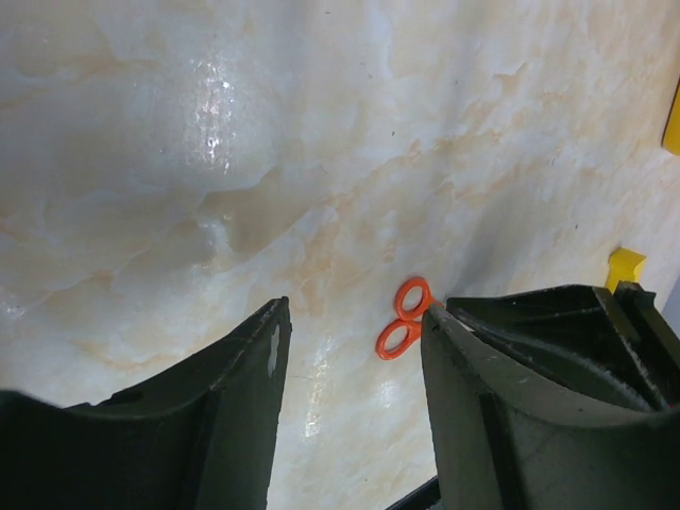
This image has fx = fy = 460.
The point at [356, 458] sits 11.0 inches from the camera.
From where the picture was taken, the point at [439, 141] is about 8.2 inches away.
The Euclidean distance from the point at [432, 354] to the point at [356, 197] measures 3.4 inches.
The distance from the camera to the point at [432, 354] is 4.8 inches.
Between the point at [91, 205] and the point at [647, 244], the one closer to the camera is the point at [91, 205].
